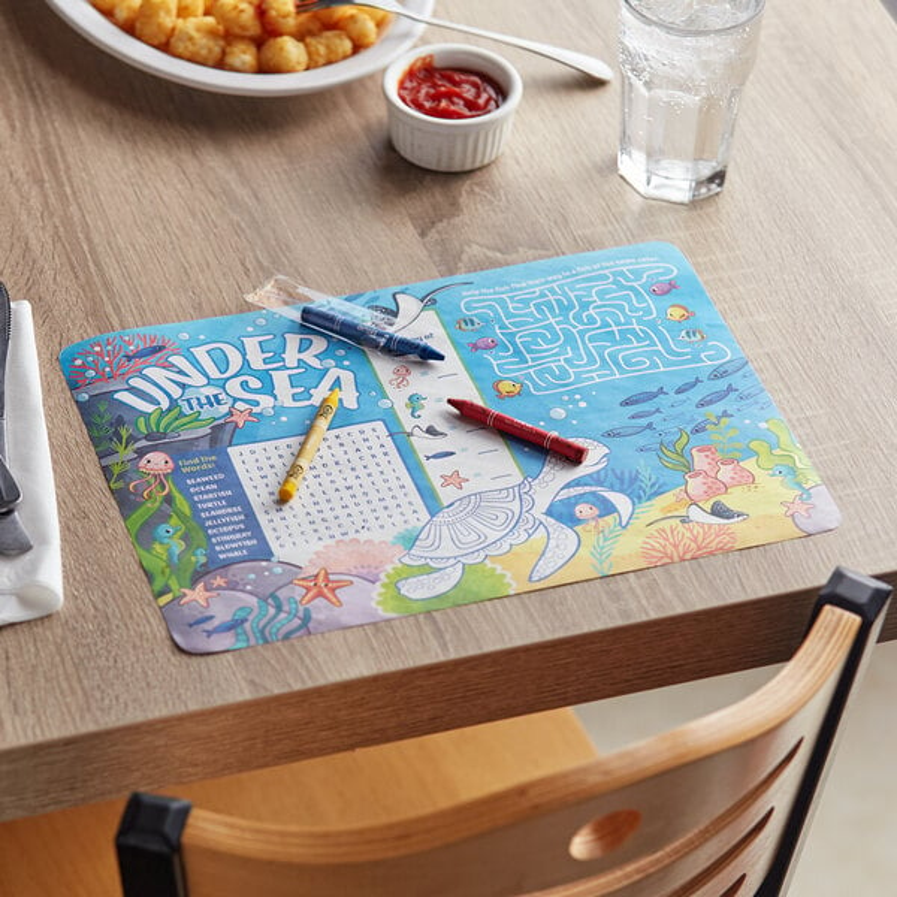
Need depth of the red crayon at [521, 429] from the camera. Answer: 1127 mm
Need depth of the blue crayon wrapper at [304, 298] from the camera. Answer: 1200 mm
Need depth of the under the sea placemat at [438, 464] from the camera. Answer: 1115 mm
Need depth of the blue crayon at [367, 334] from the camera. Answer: 1172 mm
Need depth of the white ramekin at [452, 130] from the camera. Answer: 1269 mm
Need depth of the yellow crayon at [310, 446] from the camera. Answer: 1111 mm
